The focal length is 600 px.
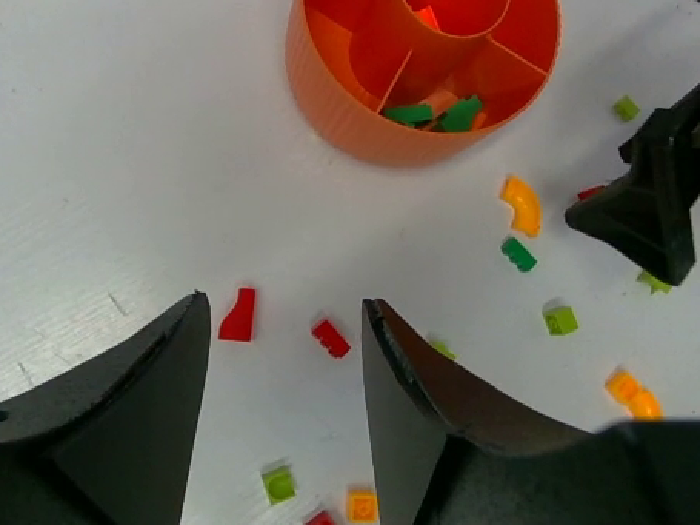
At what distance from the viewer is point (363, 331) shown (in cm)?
16.5

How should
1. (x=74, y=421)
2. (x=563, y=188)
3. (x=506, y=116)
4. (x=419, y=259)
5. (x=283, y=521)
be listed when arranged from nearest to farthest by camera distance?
(x=74, y=421) → (x=506, y=116) → (x=283, y=521) → (x=419, y=259) → (x=563, y=188)

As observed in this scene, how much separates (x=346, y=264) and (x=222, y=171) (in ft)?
0.327

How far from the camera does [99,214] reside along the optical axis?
0.358 metres

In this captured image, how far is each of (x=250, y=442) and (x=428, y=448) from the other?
31.5cm

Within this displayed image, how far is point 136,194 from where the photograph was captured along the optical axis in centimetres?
36.4

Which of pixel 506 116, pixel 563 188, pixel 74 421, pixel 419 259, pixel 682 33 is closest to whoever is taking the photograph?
pixel 74 421

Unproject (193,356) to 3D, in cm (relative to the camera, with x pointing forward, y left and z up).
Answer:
(13.1, 3.4, -2.1)

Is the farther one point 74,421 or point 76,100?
point 76,100

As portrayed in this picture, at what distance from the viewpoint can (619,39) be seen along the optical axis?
46.3cm

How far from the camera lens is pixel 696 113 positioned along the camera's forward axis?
273mm

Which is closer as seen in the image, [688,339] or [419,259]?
[419,259]

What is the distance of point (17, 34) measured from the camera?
1.166 feet

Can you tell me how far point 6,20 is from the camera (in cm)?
35.5

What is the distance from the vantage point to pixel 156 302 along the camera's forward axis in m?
0.361

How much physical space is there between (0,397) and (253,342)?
0.148m

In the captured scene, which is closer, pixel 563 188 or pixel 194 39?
pixel 194 39

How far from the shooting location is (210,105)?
15.00 inches

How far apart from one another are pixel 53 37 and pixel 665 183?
357 millimetres

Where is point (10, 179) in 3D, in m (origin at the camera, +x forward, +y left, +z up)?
(0.347, 0.205, 0.050)

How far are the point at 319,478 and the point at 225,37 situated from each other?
0.947 ft

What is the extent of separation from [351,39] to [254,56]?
0.216ft

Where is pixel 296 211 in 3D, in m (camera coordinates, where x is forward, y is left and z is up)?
(0.388, 0.035, 0.033)
